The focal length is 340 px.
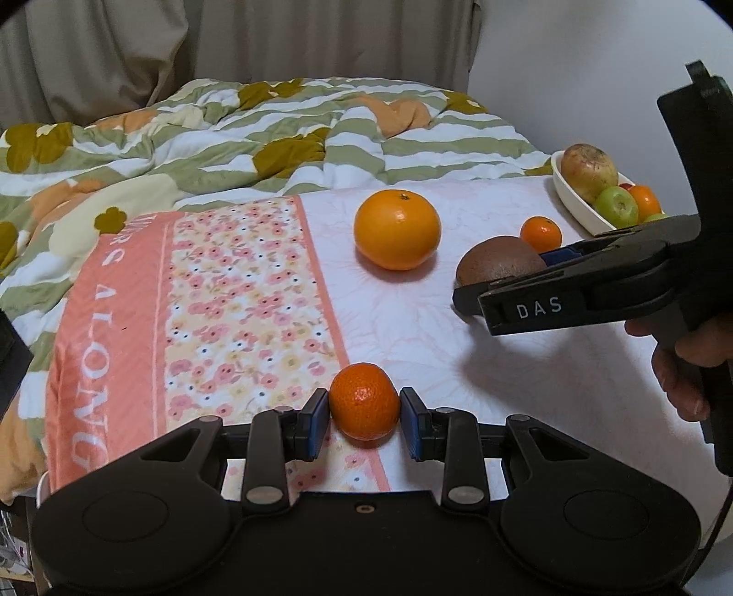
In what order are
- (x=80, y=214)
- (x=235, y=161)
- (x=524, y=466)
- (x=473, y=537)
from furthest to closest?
(x=235, y=161) > (x=80, y=214) > (x=524, y=466) > (x=473, y=537)

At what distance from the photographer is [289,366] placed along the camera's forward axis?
0.612 feet

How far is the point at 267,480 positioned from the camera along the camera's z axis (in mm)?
68

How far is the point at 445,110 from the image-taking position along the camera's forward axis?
2.907ft

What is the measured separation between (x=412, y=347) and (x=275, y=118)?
793 mm

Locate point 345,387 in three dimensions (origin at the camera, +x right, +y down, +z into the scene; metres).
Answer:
(-0.009, 0.029, 0.142)

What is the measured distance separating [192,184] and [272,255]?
46.3cm

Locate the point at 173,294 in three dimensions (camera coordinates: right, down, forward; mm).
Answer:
(-131, -17, 206)

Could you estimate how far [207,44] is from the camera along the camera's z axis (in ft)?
2.681

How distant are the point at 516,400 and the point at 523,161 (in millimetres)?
785

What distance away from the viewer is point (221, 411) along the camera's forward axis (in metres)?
0.167

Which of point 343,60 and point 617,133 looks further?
point 343,60

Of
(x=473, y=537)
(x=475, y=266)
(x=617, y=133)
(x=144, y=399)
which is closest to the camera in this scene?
(x=473, y=537)

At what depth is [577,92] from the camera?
2.358ft

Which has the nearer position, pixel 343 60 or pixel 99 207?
pixel 99 207

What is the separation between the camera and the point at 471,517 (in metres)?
0.056

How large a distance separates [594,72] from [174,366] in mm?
1159

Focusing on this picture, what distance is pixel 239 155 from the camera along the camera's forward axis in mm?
617

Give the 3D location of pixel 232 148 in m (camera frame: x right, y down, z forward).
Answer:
(-0.289, -0.365, 0.630)

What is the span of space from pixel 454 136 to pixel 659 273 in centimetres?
84.7

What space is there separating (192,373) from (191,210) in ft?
1.533

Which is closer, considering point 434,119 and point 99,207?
point 99,207

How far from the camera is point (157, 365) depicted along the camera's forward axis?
176 millimetres
